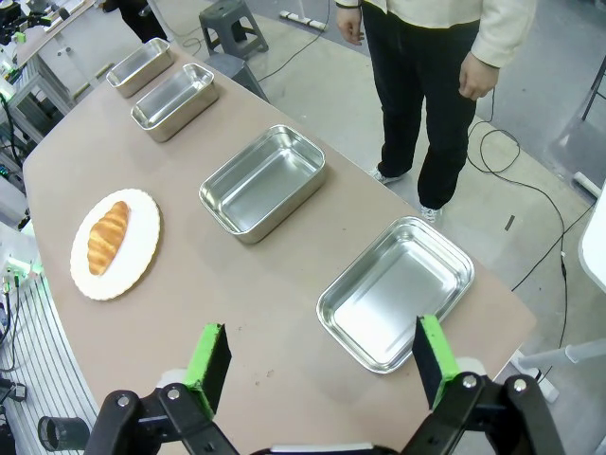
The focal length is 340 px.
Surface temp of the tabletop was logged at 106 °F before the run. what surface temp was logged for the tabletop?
The tabletop was logged at 106 °F.
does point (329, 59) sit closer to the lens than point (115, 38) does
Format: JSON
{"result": true}
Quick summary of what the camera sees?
A gripper with green-edged fingers is over a tan table holding metal trays and a pastry on a plate, with a person standing on the far side.
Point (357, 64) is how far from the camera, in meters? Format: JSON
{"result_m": 1.93}
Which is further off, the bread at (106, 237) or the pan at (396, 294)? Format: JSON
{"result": "bread"}
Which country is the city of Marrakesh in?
Marrakesh is in Morocco.
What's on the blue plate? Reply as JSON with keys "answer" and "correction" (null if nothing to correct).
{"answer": "a croissant", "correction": "the plate is white, not blue"}
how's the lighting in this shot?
Bright, indoor lighting
